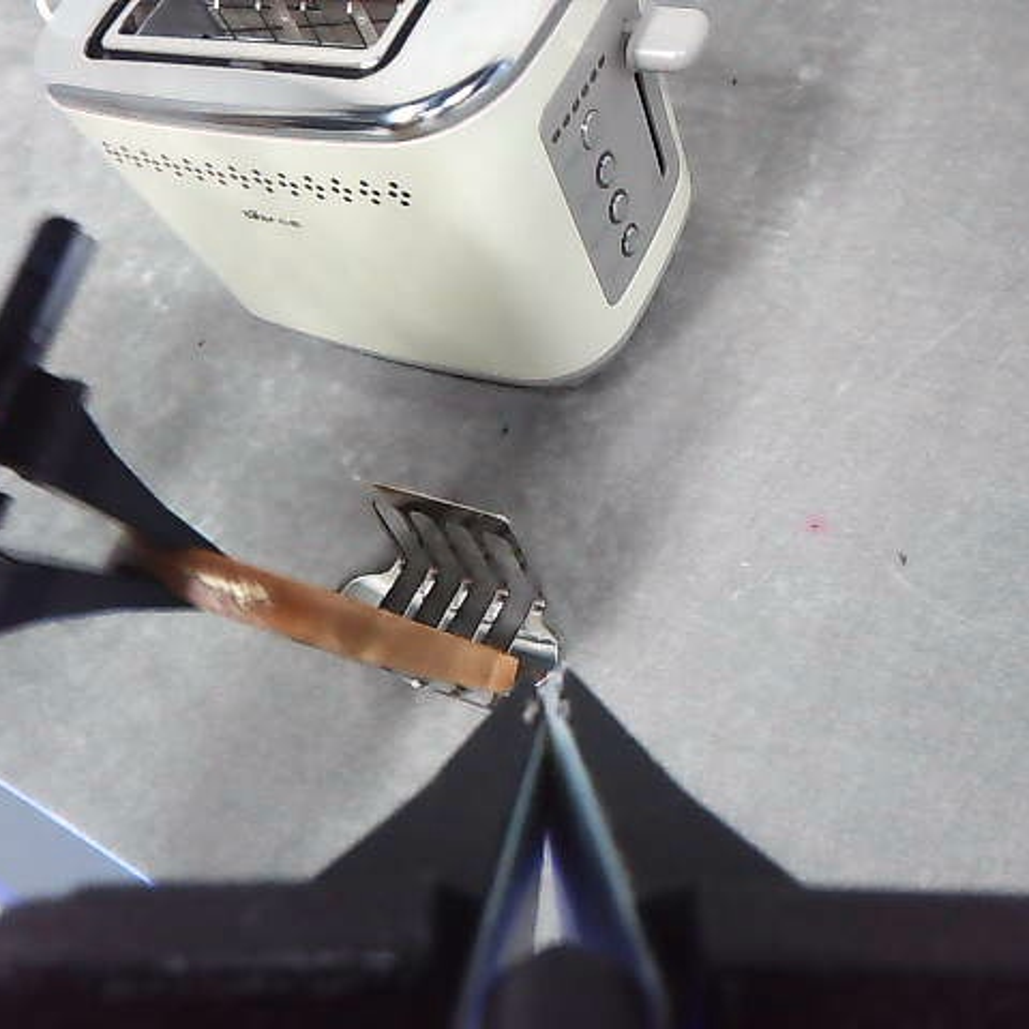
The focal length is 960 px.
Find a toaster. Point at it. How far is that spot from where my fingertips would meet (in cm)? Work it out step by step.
Where the fingertips would meet: at (556, 743), depth ≈ 12.3 cm
Toaster: at (438, 183), depth ≈ 34.2 cm
Ahead = object depth - fingertip depth = 34.2 - 12.3 = 21.9 cm
Right of the fingertips ≈ -4.0 cm
Down from the fingertips ≈ -14.6 cm
Straight-line distance = √(ahead² + right² + down²) = √(21.9² + (-4.0)² + (-14.6)²) = 26.6 cm
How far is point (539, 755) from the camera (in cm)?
10.5
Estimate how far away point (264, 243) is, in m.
0.43
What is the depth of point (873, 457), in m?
0.41
